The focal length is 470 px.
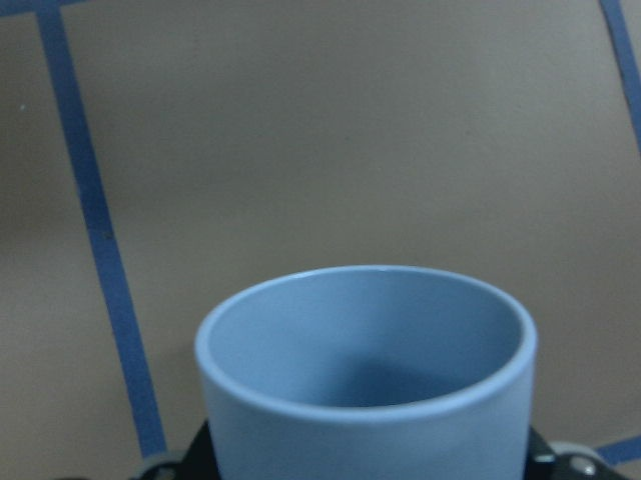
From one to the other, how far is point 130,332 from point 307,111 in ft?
0.38

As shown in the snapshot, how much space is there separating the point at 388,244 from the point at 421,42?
0.09 metres

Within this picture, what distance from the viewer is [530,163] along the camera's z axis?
0.21 meters

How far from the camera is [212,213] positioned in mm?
193

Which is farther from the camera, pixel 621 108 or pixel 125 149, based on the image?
pixel 621 108

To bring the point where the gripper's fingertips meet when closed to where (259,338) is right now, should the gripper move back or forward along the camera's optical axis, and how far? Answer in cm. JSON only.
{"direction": "forward", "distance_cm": 2.8}

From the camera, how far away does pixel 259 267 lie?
19.4 centimetres

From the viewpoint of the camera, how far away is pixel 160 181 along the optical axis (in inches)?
7.53

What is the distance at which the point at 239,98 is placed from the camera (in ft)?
0.64

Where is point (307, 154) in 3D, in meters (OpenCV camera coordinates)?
(-0.006, -0.037, 0.198)

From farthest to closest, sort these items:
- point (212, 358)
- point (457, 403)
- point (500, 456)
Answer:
1. point (212, 358)
2. point (457, 403)
3. point (500, 456)

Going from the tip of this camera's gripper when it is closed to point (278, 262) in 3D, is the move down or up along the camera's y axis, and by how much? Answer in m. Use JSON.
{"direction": "up", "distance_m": 0.049}

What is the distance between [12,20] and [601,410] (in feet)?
0.99

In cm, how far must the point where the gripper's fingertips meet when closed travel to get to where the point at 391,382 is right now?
4.4

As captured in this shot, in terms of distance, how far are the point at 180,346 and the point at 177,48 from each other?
0.406ft

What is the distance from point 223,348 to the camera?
7.10 inches

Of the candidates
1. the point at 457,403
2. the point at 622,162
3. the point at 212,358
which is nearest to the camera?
the point at 457,403

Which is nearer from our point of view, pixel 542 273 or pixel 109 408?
pixel 109 408

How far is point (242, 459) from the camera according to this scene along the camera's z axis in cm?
11.1

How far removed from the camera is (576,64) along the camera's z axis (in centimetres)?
21.1

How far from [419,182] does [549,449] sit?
0.392ft

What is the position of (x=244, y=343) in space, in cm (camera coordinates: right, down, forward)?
(-3.1, 4.1, 18.5)

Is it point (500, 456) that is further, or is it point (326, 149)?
point (326, 149)

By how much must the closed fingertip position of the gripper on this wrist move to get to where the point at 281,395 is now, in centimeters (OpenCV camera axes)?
(-2.8, 0.5, 2.9)

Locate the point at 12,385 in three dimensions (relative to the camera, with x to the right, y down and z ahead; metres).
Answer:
(-0.122, 0.057, 0.182)

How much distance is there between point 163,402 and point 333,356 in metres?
0.07

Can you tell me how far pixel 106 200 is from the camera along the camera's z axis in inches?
7.43
